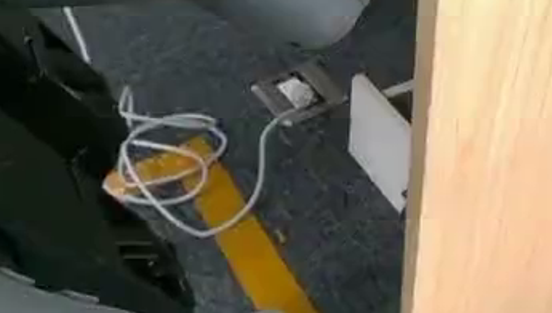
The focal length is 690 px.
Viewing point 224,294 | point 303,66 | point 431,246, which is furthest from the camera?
point 303,66

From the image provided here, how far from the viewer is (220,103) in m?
1.143

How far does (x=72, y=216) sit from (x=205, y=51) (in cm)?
89.3

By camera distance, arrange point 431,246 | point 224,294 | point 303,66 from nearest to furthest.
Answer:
point 431,246, point 224,294, point 303,66

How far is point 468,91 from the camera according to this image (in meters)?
0.348

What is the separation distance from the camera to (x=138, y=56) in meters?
1.236

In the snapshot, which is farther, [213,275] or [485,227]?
[213,275]

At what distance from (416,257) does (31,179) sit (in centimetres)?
23.2

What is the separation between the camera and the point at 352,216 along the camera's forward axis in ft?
3.192

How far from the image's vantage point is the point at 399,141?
0.889 metres

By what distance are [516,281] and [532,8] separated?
30.3 cm

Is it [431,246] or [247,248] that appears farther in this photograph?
[247,248]

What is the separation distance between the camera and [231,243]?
0.951 metres

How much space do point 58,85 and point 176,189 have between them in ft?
1.762

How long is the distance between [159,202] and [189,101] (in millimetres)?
210

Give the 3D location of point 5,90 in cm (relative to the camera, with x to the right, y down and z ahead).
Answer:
(-16.4, -4.0, 45.2)

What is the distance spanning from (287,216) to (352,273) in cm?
13.2

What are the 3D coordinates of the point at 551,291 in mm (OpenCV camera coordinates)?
(260, 128, 623)

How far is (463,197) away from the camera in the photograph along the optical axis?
0.417 m

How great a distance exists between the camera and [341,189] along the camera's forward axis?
100.9cm

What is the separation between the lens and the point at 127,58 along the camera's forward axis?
4.041 ft

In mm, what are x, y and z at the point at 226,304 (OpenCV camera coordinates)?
(-60, 187, 886)
